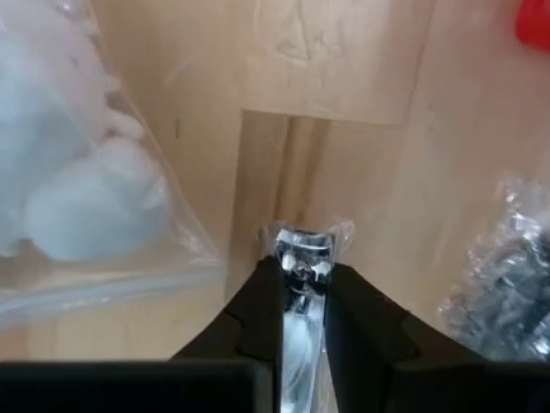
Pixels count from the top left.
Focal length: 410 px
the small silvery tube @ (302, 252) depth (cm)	10
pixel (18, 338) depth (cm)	11
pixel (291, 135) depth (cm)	10
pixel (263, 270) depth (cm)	10
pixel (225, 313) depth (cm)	7
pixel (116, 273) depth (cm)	11
